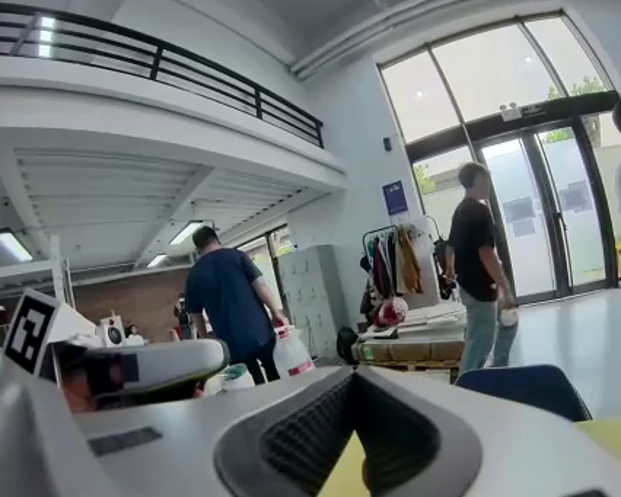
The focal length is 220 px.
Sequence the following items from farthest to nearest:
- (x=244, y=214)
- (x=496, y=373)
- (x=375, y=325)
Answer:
(x=244, y=214)
(x=375, y=325)
(x=496, y=373)

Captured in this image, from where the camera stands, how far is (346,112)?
340.2cm

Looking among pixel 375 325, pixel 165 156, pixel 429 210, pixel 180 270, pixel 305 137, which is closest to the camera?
pixel 165 156

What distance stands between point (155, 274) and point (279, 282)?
339.4 cm

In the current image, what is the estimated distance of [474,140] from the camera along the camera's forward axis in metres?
2.40

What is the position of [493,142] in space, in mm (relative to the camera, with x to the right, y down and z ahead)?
(2449, -1561, 2244)

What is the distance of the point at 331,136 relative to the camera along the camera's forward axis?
359.5 cm

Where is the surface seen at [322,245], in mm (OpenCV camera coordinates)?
(192, -49, 3522)

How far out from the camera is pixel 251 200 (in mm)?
3928

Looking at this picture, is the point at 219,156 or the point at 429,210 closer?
the point at 219,156

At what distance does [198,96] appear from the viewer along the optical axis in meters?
1.69

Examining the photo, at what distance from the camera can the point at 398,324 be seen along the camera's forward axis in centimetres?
200.9

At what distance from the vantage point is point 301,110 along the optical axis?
3.31 meters

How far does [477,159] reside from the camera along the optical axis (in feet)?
7.90

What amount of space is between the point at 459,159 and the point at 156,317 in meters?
7.27

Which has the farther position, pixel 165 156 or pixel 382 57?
pixel 382 57

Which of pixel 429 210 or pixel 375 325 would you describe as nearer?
pixel 375 325

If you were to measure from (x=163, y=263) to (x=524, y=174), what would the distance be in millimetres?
7667

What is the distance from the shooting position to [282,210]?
426.0cm

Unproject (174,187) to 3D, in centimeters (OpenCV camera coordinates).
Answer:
(-179.7, -79.7, 273.7)

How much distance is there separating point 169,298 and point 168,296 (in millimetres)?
56

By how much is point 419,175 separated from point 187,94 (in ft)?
9.93

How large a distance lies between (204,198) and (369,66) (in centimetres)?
344.3
